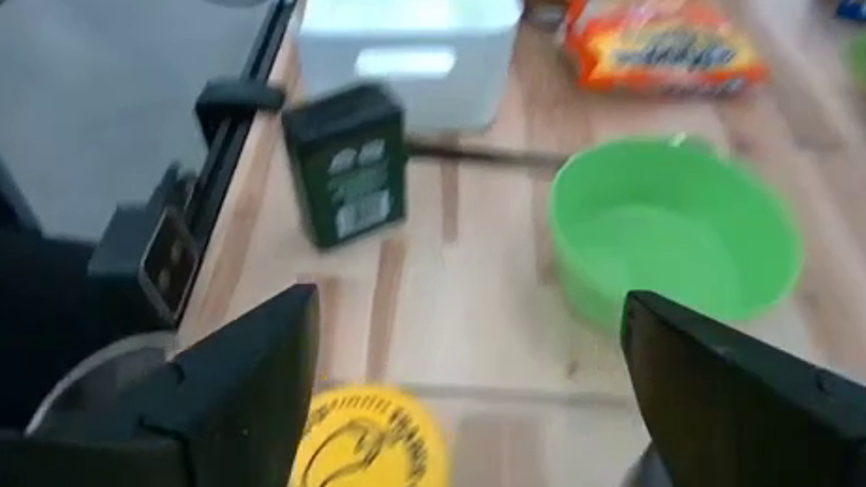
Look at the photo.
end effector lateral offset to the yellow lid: Left by 22 mm
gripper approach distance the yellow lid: 19 mm
